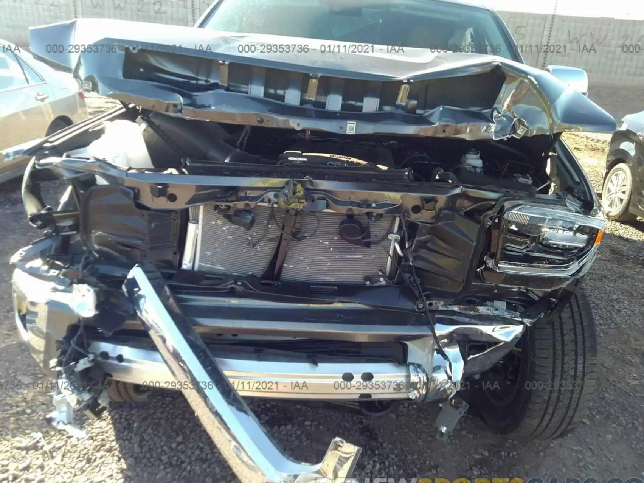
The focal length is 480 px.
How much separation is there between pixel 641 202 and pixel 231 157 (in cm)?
456

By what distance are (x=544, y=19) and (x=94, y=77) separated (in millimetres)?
16375

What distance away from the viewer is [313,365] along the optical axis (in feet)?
5.75

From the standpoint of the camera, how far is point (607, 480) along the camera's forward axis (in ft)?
7.22

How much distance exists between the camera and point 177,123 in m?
2.31

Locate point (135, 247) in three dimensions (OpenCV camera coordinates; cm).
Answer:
(-76, 3, 197)

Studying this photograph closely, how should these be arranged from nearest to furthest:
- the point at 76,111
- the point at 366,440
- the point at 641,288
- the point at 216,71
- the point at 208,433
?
the point at 208,433 → the point at 216,71 → the point at 366,440 → the point at 641,288 → the point at 76,111

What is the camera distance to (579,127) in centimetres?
175

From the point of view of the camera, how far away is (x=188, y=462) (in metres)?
2.11

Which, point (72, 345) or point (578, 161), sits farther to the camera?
point (578, 161)

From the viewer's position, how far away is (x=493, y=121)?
6.00 feet

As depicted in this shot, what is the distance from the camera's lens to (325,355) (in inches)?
73.1

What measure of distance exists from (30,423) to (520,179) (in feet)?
8.24

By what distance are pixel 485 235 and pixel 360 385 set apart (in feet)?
2.50

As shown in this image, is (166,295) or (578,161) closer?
(166,295)

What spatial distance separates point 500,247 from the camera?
1860 millimetres

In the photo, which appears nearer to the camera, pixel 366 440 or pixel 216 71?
pixel 216 71

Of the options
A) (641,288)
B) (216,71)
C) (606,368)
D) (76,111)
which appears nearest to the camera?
(216,71)

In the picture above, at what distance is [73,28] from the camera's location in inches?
82.0

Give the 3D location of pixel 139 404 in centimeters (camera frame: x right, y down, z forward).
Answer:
(-91, 81, 241)

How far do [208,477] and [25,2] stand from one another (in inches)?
715

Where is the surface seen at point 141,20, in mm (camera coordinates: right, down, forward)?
(-5417, -6658, 14657)

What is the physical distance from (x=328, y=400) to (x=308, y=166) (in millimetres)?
918
